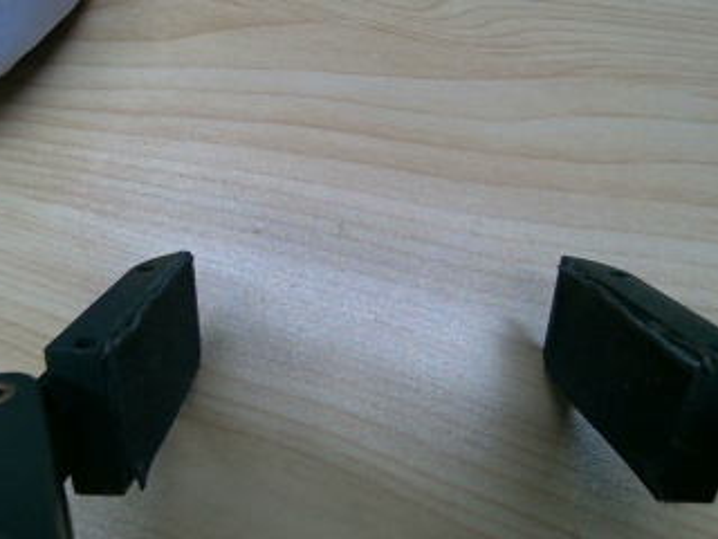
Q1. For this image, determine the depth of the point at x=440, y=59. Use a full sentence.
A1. The point at x=440, y=59 is at a depth of 6 inches.

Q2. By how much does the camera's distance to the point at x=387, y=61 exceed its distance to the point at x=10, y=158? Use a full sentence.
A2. The point at x=387, y=61 is more remote from the camera than the point at x=10, y=158 by 1 inch.

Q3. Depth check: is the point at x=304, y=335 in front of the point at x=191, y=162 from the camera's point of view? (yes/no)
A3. yes

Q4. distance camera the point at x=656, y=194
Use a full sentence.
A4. The point at x=656, y=194 is at a depth of 5 inches.

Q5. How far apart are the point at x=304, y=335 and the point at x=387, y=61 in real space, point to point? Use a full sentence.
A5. The vector from the point at x=304, y=335 to the point at x=387, y=61 has a length of 4 inches.

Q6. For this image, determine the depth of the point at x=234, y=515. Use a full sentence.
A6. Looking through the camera, the point at x=234, y=515 is about 3 inches away.

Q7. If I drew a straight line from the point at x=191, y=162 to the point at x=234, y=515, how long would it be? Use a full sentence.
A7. Going straight from the point at x=191, y=162 to the point at x=234, y=515 covers 3 inches.

